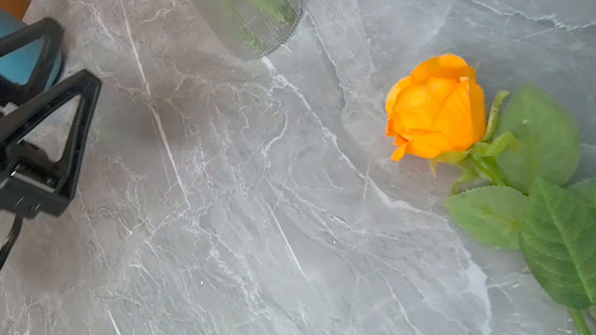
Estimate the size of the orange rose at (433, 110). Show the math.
Actual size ≈ 5.3 cm
Edge pixels: (422, 63), (444, 152)
Size in pixels = √((444 − 422)² + (152 − 63)²) = 92 px
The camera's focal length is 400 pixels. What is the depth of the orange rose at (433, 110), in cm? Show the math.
Depth = focal length × actual size / size in pixels = 400 × 5.3 / 92 = 23.0 cm
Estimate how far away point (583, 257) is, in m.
0.20
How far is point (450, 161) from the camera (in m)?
0.24
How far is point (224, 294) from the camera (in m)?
0.32
